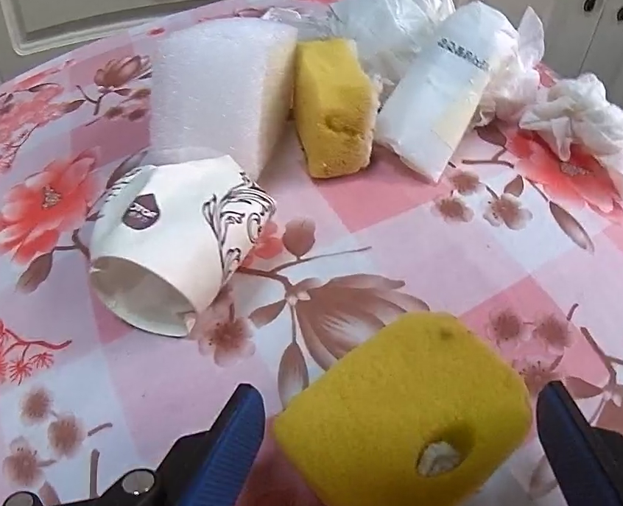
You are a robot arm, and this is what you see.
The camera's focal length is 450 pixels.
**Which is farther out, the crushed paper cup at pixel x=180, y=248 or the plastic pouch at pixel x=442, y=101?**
the plastic pouch

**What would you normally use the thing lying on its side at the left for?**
Holding a drink

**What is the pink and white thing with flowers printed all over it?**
It is a floral tablecloth covering the table.

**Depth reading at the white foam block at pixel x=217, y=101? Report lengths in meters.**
0.178 m

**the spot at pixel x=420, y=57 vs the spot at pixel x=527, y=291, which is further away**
the spot at pixel x=420, y=57

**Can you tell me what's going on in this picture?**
A gripper with blue-edged fingers is over a flower-patterned table, with a yellow sponge-like block between its fingers and a crushed cup, foam blocks and crumpled white plastic further back.

